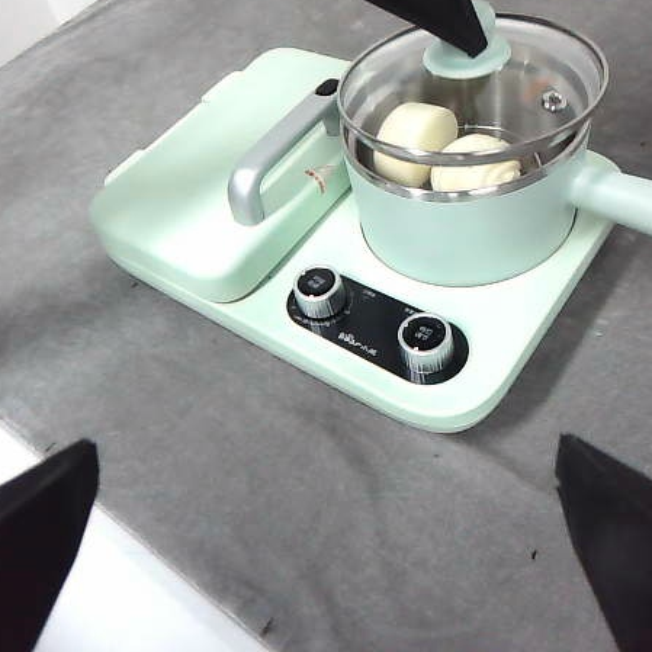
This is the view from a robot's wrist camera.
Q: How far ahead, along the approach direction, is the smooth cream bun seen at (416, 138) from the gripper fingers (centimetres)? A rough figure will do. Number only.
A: 34
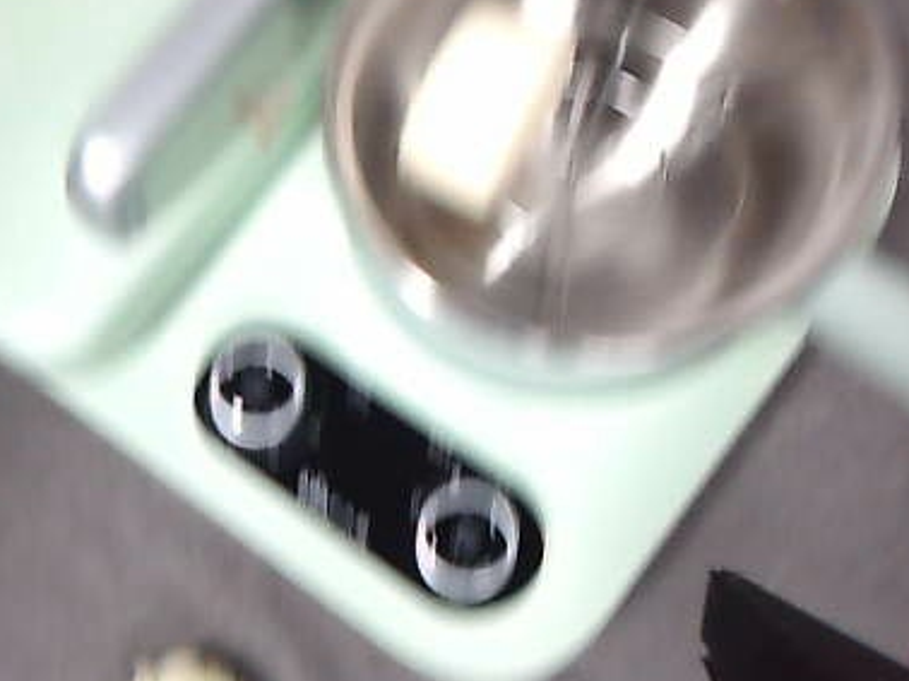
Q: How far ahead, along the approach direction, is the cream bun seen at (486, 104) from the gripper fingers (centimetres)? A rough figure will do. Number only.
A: 22
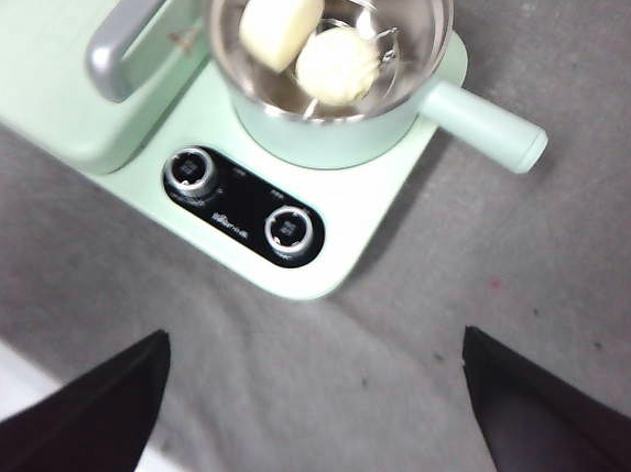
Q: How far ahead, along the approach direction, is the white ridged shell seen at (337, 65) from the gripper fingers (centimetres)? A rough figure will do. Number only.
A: 24
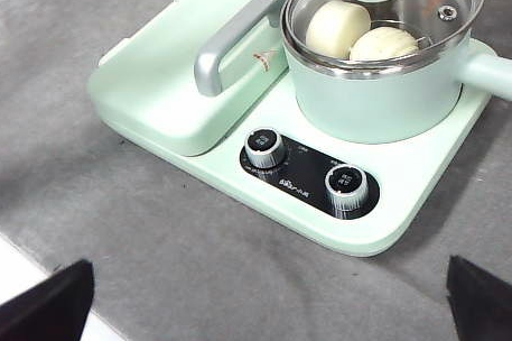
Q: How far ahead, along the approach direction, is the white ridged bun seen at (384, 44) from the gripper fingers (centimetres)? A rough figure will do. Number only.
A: 32
